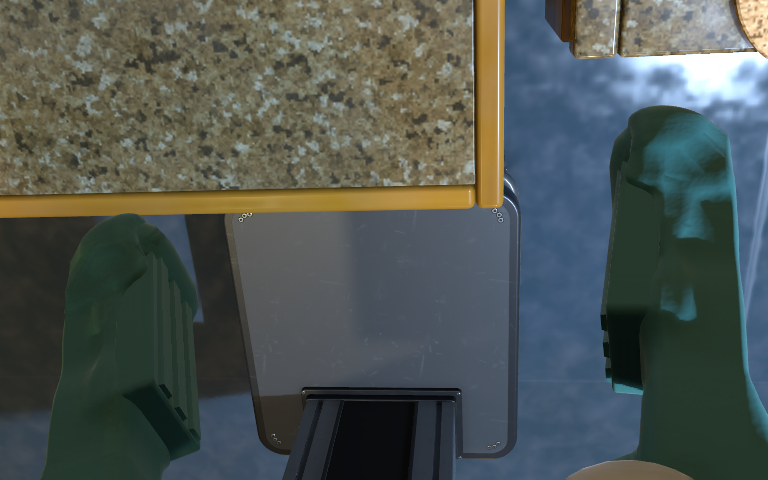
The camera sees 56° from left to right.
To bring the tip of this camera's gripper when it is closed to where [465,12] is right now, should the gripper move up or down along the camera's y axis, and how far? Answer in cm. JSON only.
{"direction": "up", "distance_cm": 10.5}

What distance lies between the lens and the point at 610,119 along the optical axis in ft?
3.665

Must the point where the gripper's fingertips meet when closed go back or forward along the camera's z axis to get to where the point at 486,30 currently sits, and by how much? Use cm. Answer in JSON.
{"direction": "forward", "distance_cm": 22.5}

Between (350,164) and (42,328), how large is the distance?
121.3 centimetres

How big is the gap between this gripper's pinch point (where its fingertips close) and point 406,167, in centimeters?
26.1

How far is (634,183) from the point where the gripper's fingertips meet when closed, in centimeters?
4.2

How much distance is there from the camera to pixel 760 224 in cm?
116.4

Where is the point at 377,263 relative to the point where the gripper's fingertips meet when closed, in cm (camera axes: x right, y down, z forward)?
(-0.9, 3.7, 86.2)

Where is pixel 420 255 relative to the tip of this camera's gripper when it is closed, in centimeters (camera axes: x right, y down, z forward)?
(4.9, 2.5, 85.0)

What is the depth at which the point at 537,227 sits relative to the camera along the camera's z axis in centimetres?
120.4

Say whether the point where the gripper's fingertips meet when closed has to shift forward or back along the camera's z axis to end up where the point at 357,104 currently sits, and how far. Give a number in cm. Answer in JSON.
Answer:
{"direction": "forward", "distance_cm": 24.7}

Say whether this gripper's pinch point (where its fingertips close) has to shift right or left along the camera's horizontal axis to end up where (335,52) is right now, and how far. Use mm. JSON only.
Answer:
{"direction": "left", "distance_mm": 25}

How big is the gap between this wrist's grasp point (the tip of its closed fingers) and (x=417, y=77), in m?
0.251

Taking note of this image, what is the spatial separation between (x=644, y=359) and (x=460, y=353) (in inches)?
37.90

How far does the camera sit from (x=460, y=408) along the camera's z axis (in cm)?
106.3

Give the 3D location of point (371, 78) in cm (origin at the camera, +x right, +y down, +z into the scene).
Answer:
(-0.6, -8.1, 36.4)

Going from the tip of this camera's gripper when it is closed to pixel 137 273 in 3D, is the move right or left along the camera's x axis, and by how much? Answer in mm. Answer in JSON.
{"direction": "left", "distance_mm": 39}

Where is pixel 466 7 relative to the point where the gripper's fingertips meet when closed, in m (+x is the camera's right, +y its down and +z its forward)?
(0.039, -0.107, 0.222)

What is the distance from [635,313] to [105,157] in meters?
0.366

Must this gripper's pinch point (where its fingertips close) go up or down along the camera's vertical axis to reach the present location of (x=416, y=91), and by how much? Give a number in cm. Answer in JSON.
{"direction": "up", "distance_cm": 7.0}
